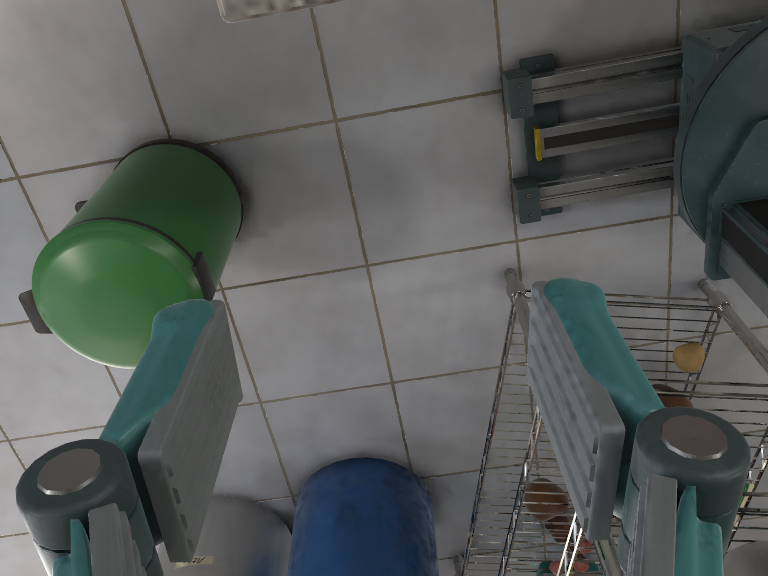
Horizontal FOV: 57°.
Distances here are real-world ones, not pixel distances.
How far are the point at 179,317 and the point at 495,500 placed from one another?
1727mm

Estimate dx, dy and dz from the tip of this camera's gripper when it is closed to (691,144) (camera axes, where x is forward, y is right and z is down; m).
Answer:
(0.903, 0.455, -0.228)

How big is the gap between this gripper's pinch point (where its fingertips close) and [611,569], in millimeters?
775

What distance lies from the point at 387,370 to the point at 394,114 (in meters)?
0.567

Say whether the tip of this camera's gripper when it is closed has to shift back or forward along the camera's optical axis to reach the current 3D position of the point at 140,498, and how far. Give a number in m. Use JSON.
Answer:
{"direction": "back", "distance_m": 0.024}

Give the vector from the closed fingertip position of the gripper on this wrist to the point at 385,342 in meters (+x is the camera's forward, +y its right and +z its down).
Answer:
(1.366, 0.004, 0.100)

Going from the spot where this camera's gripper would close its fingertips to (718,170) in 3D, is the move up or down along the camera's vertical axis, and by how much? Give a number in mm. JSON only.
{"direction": "up", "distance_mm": 193}

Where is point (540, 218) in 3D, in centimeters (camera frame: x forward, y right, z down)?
(129.1, 28.7, -12.8)

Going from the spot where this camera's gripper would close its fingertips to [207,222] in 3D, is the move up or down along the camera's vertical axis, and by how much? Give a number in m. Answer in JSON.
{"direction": "up", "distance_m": 0.120}

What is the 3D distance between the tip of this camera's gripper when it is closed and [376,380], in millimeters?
1429

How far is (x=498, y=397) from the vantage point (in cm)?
145.6

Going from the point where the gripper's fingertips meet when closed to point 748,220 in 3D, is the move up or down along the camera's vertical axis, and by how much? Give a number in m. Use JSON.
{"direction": "up", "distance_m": 0.115}

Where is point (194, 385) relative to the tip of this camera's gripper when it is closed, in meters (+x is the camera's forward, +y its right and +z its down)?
(-0.017, -0.032, 0.000)

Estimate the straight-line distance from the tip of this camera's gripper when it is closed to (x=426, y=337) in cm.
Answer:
136.7

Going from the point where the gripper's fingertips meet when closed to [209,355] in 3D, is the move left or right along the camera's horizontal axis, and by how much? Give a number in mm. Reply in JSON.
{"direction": "left", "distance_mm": 31}

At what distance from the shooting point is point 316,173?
1.306 metres

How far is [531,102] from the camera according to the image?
118.3 cm

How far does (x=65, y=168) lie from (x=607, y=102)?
3.248 ft

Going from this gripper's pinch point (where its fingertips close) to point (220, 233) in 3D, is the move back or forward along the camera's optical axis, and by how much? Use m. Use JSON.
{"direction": "forward", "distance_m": 1.013}

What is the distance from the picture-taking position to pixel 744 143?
3.357 ft
